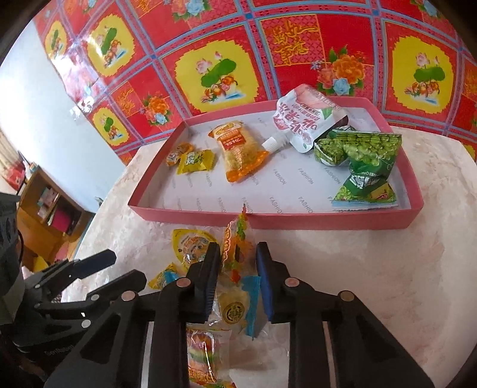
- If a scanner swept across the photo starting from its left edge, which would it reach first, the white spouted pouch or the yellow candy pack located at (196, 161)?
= the yellow candy pack
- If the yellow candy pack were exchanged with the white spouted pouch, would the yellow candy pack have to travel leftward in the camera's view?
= no
